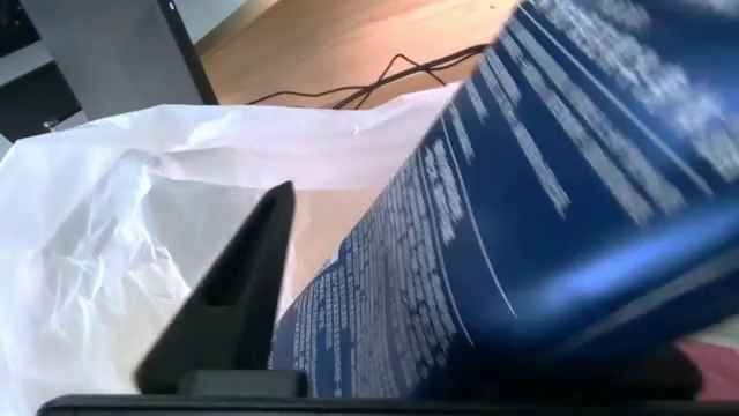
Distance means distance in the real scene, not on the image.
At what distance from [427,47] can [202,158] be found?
363mm

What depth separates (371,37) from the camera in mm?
466

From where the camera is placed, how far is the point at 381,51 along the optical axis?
47.4 centimetres

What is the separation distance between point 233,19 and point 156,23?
11.1 centimetres

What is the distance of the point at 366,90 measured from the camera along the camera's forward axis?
51.0 centimetres

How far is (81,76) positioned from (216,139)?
590mm

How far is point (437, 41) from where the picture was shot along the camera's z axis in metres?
0.43

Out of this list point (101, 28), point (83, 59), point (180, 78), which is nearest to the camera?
point (180, 78)

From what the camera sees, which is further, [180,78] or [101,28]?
[101,28]

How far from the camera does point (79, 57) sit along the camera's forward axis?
0.53 meters

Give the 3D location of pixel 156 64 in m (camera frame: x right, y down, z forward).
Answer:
(-0.212, -0.145, 0.369)

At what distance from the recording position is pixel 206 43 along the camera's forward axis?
0.47 metres

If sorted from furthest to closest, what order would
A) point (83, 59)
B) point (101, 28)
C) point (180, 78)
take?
1. point (83, 59)
2. point (101, 28)
3. point (180, 78)

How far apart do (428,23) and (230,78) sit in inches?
13.68

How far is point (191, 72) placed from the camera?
0.33 m

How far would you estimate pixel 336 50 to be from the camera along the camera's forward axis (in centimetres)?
50.1

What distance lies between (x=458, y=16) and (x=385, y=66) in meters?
0.12

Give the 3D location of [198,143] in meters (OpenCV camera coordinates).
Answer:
(-0.069, -0.027, 0.150)

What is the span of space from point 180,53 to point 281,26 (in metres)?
0.22

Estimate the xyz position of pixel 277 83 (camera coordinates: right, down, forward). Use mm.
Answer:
(-145, -197, 583)

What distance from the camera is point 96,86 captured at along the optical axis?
0.54 m

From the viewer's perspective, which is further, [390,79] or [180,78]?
[390,79]

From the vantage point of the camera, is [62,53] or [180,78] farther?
[62,53]
